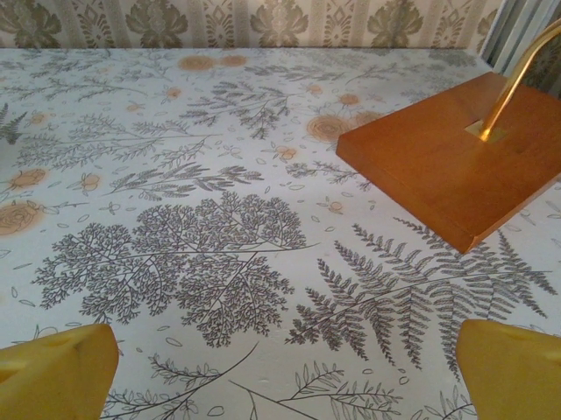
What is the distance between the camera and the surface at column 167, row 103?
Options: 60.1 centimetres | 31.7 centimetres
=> 31.7 centimetres
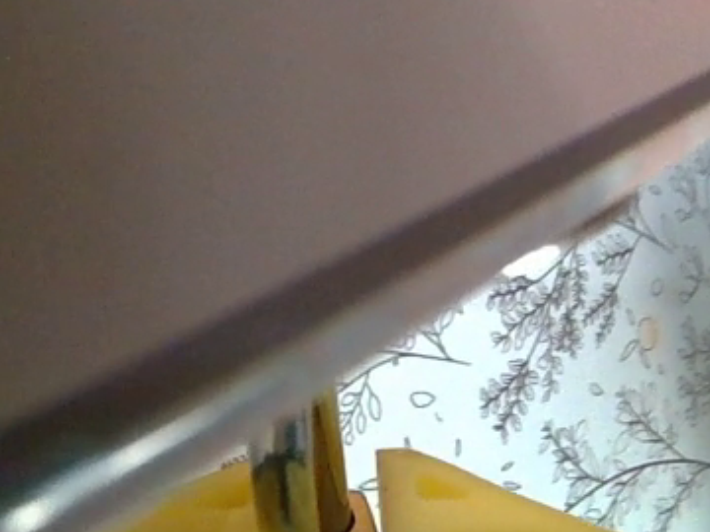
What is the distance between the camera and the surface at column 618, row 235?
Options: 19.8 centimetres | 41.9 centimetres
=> 19.8 centimetres
